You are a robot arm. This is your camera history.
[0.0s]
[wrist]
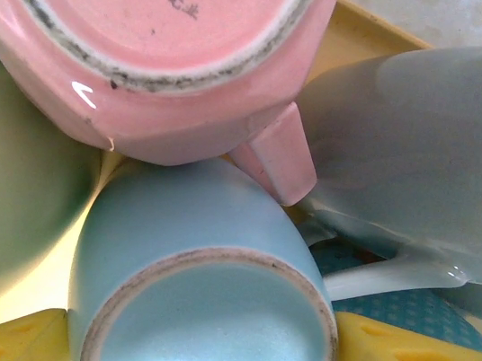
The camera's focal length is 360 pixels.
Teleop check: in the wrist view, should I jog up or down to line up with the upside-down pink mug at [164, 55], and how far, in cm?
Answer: 6.8 cm up
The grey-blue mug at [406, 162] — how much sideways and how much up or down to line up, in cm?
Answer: 5.7 cm right, 3.9 cm up
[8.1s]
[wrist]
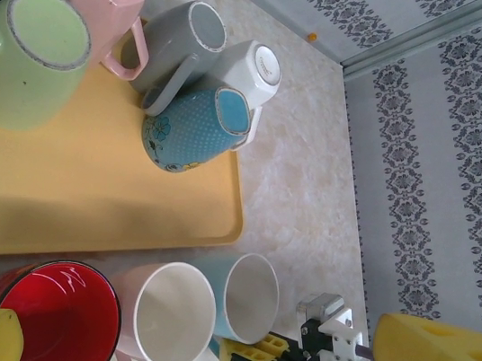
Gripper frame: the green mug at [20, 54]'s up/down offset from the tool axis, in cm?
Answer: 5.8 cm up
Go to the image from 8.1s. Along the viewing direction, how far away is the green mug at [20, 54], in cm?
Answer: 22.5 cm
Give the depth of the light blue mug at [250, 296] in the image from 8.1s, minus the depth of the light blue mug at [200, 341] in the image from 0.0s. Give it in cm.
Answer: 29.8 cm
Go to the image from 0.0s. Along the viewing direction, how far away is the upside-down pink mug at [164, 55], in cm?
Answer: 5.3 cm
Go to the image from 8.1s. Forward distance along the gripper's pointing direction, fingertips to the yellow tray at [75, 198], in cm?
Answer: 23.5 cm
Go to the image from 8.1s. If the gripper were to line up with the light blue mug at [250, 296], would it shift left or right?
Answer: right
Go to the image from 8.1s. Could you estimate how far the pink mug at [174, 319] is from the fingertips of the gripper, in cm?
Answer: 23.8 cm
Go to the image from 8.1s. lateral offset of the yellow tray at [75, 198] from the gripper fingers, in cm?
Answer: 11.7 cm left
